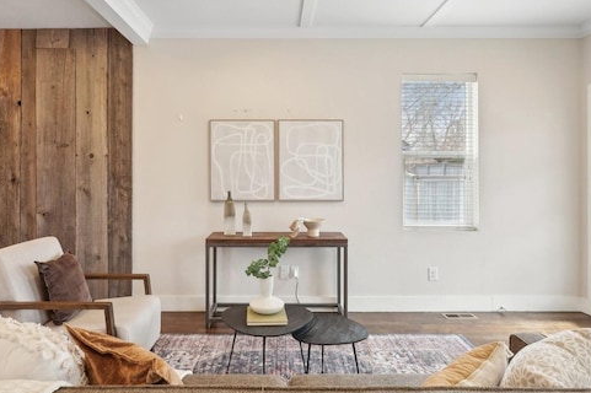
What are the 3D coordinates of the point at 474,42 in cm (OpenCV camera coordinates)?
(167, -143, 345)

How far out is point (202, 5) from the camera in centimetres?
299

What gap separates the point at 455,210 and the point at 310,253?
1.42 m

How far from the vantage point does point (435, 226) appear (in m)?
3.61

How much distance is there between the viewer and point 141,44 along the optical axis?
3.48 meters

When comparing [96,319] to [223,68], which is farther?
[223,68]

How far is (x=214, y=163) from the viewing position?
3.56 metres

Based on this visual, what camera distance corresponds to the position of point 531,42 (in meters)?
3.43

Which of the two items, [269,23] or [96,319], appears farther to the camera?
[269,23]

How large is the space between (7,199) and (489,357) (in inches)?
157

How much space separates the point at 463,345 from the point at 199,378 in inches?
83.7

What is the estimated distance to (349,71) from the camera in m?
3.50

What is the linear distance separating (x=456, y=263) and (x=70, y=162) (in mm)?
3640

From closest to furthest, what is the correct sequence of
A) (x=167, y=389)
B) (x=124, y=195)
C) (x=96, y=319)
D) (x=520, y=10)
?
(x=167, y=389), (x=96, y=319), (x=520, y=10), (x=124, y=195)

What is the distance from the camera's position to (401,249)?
3.59 meters

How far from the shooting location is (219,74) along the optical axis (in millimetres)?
3538

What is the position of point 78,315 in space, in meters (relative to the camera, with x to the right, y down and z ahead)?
(-1.31, 0.71, 2.45)

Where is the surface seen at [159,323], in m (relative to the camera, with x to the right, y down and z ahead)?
(-0.93, 0.86, 2.74)

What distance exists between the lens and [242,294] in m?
3.65

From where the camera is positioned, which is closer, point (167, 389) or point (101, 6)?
point (167, 389)

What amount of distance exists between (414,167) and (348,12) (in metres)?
1.51

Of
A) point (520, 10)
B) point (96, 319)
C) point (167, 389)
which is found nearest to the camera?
point (167, 389)

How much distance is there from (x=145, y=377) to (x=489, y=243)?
10.8ft
